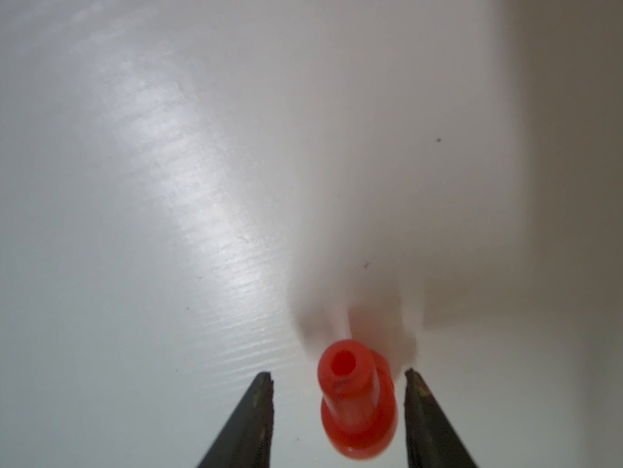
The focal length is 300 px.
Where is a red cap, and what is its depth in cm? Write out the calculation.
Position in the image: (357, 405)
Edge pixels: (352, 340), (362, 458)
Size in pixels = sqrt((362 - 352)**2 + (458 - 340)**2) = 118 px
Physical size ~ 3.6 cm
Distance = focal length * physical size / size in pixels = 300 * 3.6 / 118 = 9.2 cm
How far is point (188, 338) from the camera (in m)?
0.11
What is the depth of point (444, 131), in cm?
8.6
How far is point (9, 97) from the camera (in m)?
0.08
